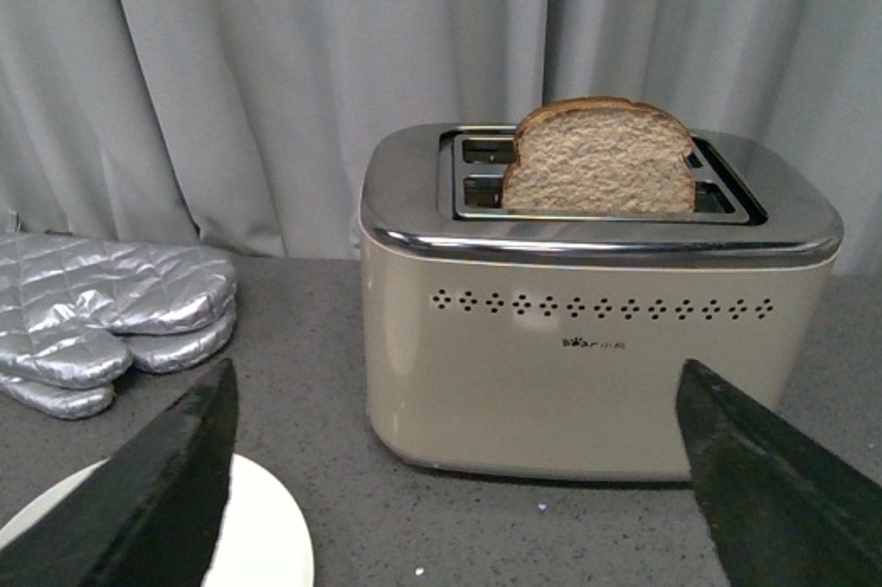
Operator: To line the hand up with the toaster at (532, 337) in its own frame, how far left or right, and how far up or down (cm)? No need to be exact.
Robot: It's 6 centimetres to the right and 15 centimetres down.
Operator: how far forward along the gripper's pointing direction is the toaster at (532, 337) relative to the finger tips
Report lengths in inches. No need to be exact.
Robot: Around 8 inches forward.
